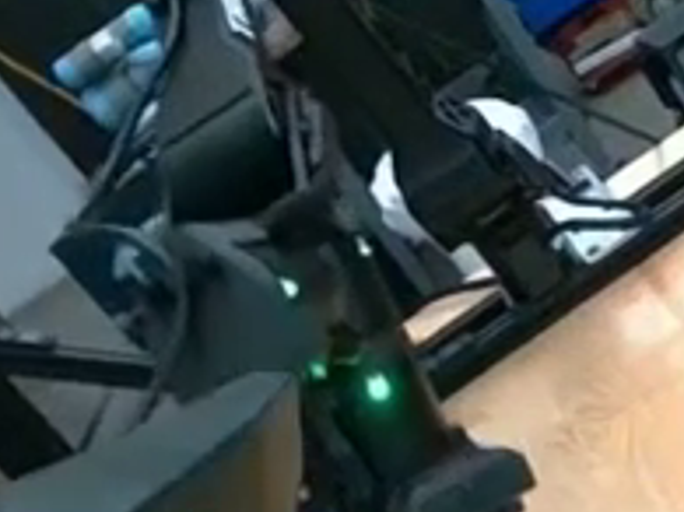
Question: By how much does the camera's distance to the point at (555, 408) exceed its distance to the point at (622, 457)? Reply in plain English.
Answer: Something like 0.097 m.

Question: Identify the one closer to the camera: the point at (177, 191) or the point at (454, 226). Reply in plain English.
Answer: The point at (177, 191) is closest.

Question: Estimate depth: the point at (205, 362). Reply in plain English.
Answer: 0.457 m or so.

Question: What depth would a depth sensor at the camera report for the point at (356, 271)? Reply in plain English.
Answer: Roughly 0.501 m from the viewpoint.

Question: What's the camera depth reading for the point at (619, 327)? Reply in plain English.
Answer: Depth: 0.753 m.

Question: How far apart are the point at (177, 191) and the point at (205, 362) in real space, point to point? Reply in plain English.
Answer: The distance is about 0.091 m.

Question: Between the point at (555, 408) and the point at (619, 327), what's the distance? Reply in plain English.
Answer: I'd say 0.076 m.

